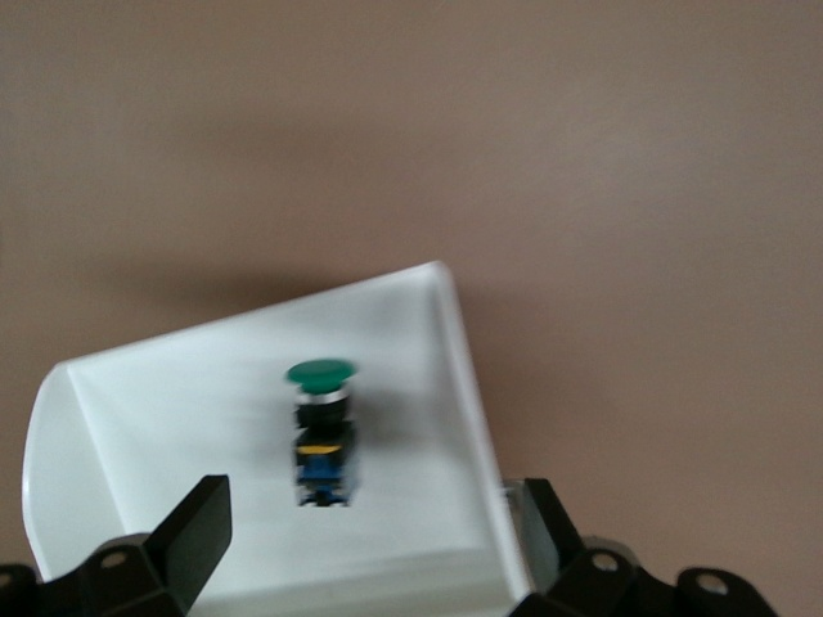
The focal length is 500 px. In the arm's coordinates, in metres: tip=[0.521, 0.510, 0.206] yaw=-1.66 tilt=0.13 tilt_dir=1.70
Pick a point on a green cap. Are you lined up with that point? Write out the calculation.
Green cap: pixel (324, 375)
Spot straight below the gripper: (433, 349)
Offset right in the picture ~ -0.063 m
Offset up in the picture ~ -0.003 m
Picture right, in the arm's axes = (cos(yaw), sin(yaw)) = (cos(-1.66), sin(-1.66)) = (-0.089, -0.996)
Picture up, in the arm's axes = (-sin(yaw), cos(yaw)) = (0.996, -0.089)
Move = offset right * picture right + offset up * picture up = -0.063 * (-0.089, -0.996) + (-0.003) * (0.996, -0.089) = (0.003, 0.063) m
New position = tip + move = (0.521, 0.510) + (0.003, 0.063) = (0.524, 0.573) m
Distance to move = sqrt(0.003**2 + 0.063**2) = 0.063 m
Lined up (within 0.02 m)? 0.063 >= 0.02, so no
